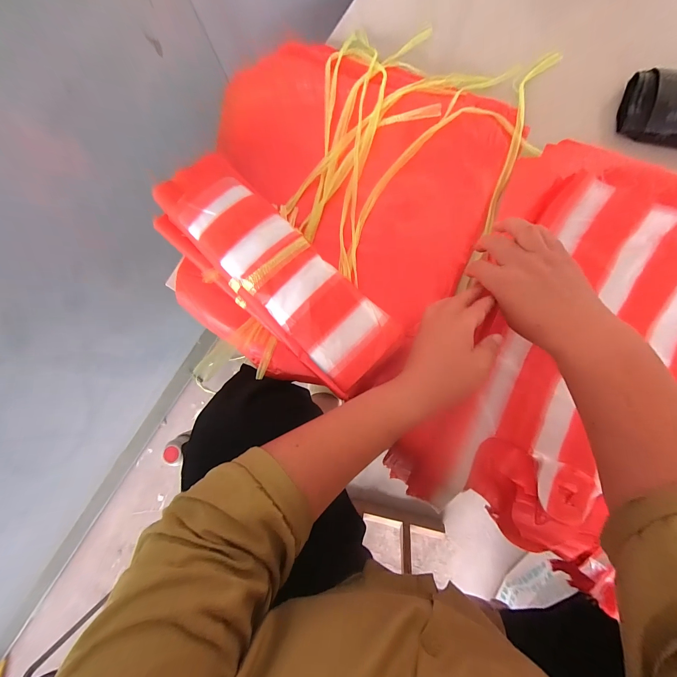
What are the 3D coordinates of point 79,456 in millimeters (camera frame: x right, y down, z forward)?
(-775, 355, 875)

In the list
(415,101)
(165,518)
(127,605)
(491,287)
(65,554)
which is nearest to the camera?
(127,605)

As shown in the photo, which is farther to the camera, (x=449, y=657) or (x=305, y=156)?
(x=305, y=156)

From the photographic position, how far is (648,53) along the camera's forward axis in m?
0.523

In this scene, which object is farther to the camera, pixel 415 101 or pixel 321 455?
pixel 415 101

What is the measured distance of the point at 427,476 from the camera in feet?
1.228

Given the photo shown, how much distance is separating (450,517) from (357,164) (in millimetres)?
852

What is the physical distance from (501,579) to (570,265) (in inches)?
32.98

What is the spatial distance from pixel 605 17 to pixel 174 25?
0.726 m

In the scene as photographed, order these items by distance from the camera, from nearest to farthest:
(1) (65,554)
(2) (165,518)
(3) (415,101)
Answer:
(2) (165,518) → (3) (415,101) → (1) (65,554)

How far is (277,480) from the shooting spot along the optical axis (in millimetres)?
253

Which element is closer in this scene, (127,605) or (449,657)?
(127,605)

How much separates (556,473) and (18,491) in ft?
3.810

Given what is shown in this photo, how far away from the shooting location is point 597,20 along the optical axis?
1.742 ft

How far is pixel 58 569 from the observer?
31.89 inches

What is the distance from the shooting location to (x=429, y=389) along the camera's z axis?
0.914 feet

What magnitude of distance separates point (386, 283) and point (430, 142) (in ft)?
0.654

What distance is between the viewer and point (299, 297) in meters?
0.342

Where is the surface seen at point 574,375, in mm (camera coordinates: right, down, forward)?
(219, 34, 271)

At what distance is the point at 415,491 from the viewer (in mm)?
388

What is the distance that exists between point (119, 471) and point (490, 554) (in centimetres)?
102.8

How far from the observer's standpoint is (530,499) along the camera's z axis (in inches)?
13.42

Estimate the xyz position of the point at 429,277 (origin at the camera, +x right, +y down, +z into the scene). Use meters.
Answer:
(0.121, -0.082, 0.388)
